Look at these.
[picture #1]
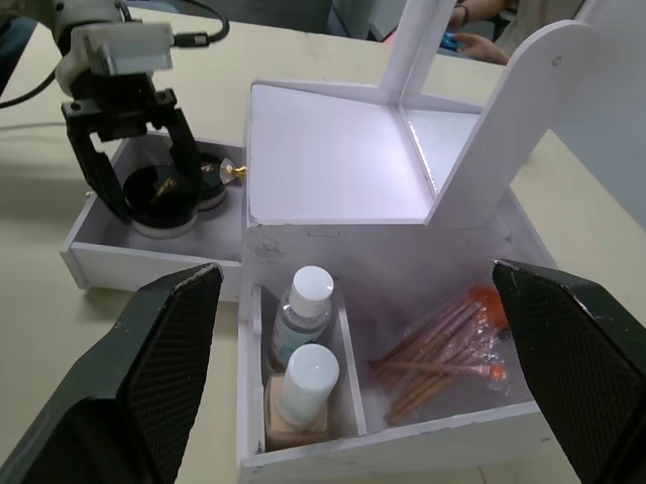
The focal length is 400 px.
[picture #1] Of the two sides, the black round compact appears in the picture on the left.
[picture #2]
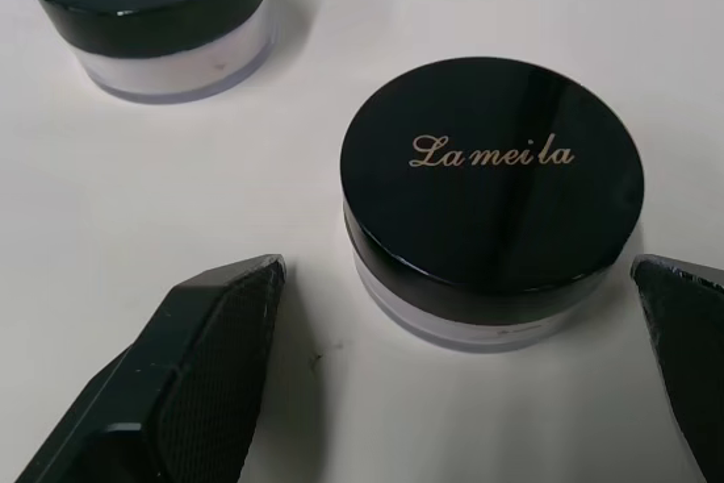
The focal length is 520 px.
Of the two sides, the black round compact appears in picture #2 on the right.
